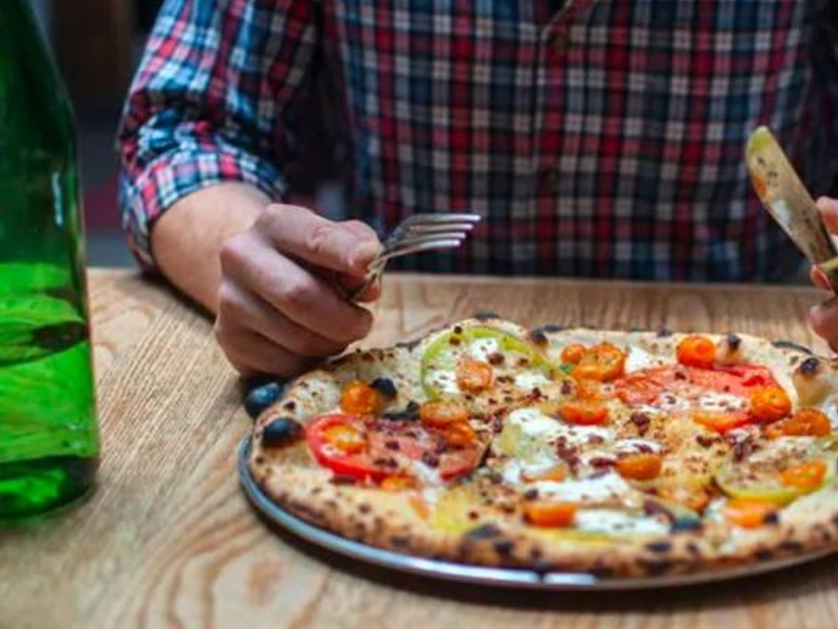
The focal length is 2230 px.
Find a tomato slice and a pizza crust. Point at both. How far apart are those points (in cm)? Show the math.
Tomato slice: pixel (385, 449), depth ≈ 104.3 cm
Pizza crust: pixel (577, 552), depth ≈ 94.2 cm
Gap across the image ≈ 9.6 cm
Depth gap = 104.3 - 94.2 = 10.1 cm
Straight-line distance = sqrt(gap across the image^2 + depth gap^2) = sqrt(9.6^2 + 10.1^2) = 13.9 cm
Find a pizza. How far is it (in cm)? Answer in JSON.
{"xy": [591, 449], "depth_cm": 106.6}
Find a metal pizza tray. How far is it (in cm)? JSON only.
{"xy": [491, 572], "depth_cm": 94.4}
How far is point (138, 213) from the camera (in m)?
1.402
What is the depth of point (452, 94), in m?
1.478
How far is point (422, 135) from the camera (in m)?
1.498
